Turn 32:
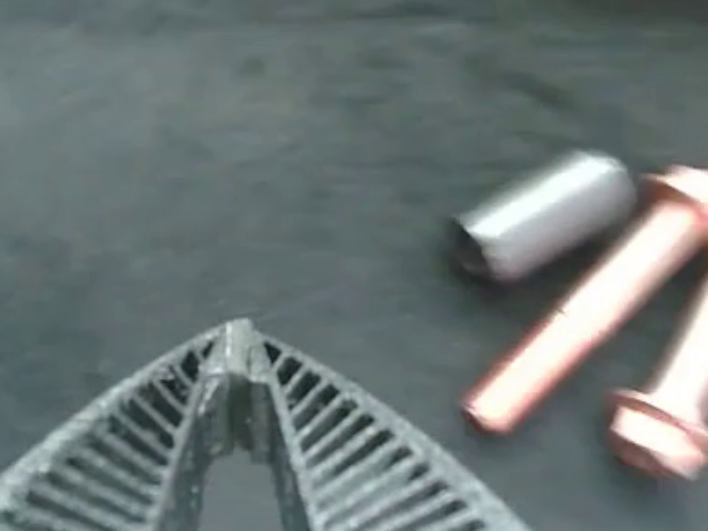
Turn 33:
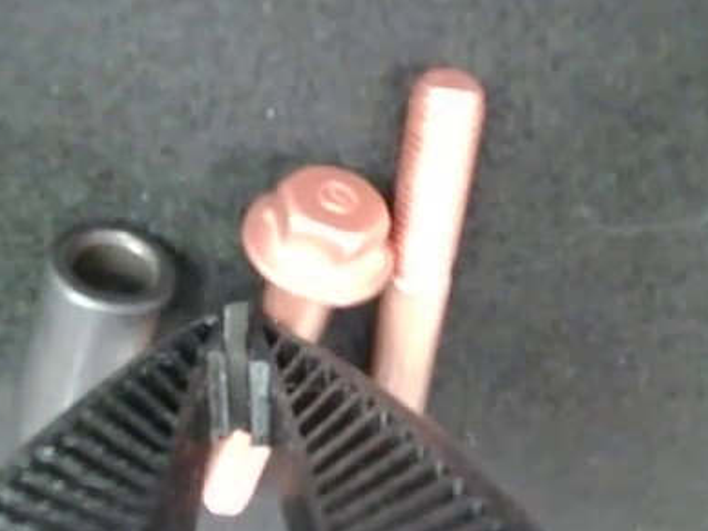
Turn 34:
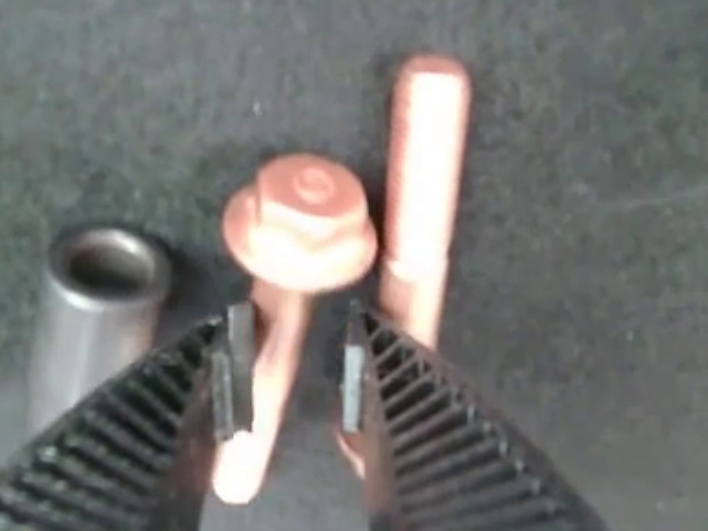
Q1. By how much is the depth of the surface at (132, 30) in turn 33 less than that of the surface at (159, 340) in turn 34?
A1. 1.2 in

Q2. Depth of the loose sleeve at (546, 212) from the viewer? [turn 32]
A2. roughly 8.0 in

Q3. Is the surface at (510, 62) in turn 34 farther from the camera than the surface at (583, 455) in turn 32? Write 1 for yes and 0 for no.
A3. 0

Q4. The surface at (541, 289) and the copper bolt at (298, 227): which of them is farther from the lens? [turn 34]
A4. the surface at (541, 289)

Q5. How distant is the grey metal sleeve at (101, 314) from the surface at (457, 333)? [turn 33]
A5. roughly 2.4 in

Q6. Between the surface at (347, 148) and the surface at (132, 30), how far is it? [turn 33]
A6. roughly 1.4 in

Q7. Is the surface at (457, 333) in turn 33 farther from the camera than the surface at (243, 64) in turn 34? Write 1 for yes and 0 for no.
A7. 1

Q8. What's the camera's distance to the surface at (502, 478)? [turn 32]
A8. roughly 7.8 in

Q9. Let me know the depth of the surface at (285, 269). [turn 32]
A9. roughly 8.1 in

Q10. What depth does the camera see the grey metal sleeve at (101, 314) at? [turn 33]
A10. roughly 4.8 in

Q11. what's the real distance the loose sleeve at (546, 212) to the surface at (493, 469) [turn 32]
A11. roughly 2.5 in

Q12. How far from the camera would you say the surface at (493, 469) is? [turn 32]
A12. roughly 7.8 in

